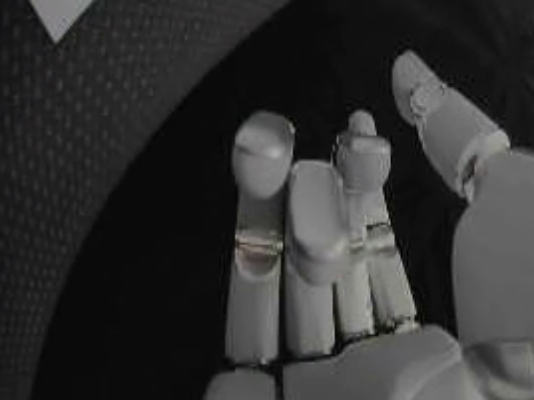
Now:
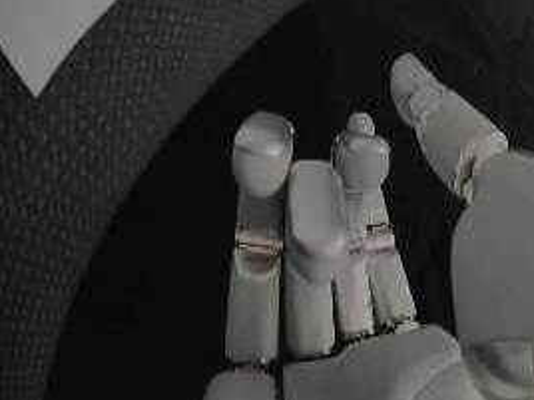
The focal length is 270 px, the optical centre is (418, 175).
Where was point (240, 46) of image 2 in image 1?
[259, 17]
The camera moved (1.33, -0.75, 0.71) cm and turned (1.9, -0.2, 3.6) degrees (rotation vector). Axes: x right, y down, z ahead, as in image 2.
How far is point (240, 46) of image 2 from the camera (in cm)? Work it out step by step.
Match in image 1: (259, 17)
Lens distortion: too large to triangulate
Estimated depth ≈ 25.3 cm
